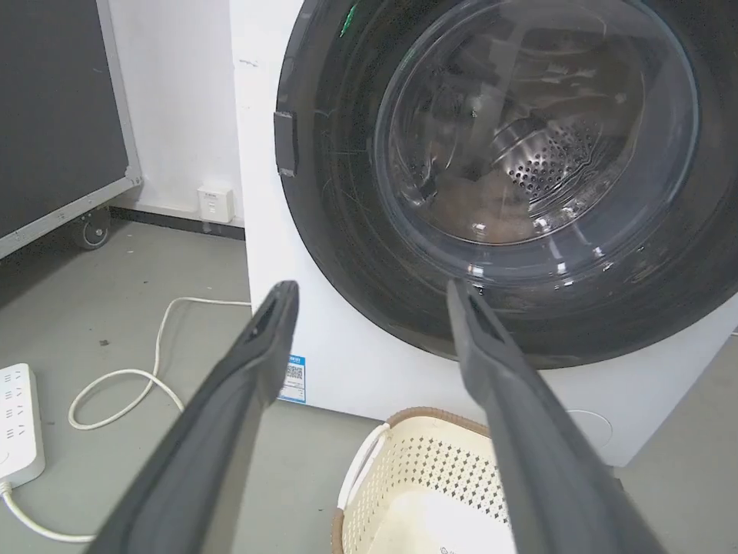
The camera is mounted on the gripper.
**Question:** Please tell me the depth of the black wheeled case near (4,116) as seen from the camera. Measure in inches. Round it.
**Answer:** Approximately 28 inches.

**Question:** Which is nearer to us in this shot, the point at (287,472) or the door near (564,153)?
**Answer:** Pretty sure it's the door near (564,153).

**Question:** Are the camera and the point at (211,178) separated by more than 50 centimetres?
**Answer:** Yes

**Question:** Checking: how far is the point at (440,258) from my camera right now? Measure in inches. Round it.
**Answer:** 19 inches, roughly.

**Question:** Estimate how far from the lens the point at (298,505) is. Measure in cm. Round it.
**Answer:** Estimated at 54 centimetres.

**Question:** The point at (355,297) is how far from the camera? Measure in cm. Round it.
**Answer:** 46 centimetres.

